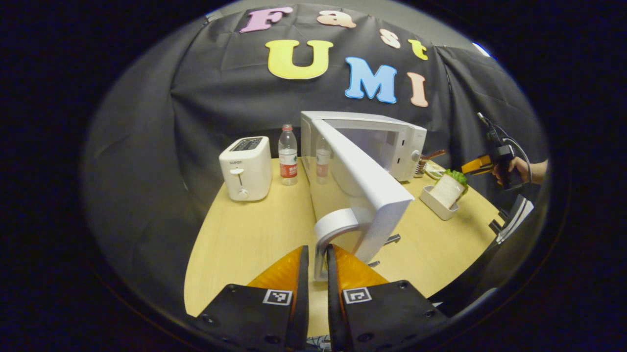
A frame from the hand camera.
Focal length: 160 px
Query: please estimate depth for pixel (231, 94)
I need it in centimetres. Tell me briefly.
Result: The z-distance from the camera to pixel (231, 94) is 55.3 cm.
Query: Please report how much more distance separates the camera from pixel (218, 77) than from pixel (396, 271). I need it in centimetres. Tell me briefly.
Result: Measured from the camera, pixel (218, 77) sits behind pixel (396, 271) by 21.8 cm.
Query: What is the distance between the camera and pixel (353, 82)? I need it in centimetres. Tell me briefly.
Result: From where the picture was taken, pixel (353, 82) is about 68.5 cm away.
